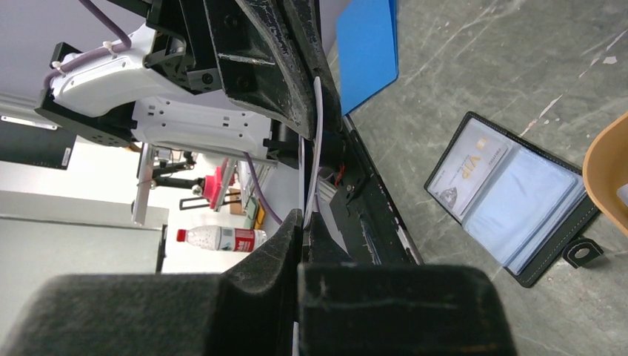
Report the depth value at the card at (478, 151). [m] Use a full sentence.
The card at (478, 151) is at a depth of 0.331m.
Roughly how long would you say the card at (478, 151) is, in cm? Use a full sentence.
The estimate for the length of the card at (478, 151) is 9.3cm.
